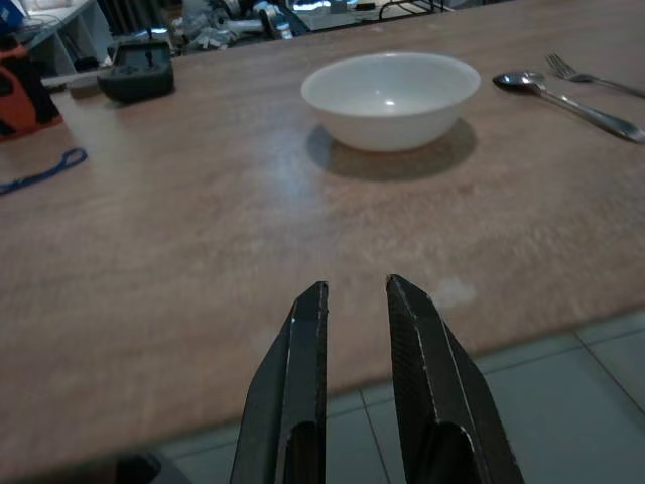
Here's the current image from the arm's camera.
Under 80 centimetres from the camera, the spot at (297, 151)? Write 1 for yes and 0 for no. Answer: 1
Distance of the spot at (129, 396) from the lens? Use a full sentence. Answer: The spot at (129, 396) lies at roughly 19.6 centimetres from the camera.
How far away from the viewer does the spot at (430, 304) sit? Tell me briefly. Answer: The scene depth at the spot at (430, 304) is 9.2 centimetres.
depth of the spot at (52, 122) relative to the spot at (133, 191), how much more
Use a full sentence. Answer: Along the optical axis, the spot at (52, 122) is offset behind the spot at (133, 191) by 14.5 centimetres.
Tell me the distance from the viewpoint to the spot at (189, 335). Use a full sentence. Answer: The range from the camera to the spot at (189, 335) is 22.2 centimetres.
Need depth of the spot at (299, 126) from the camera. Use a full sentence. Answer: The image puts the spot at (299, 126) at a depth of 42.3 centimetres.
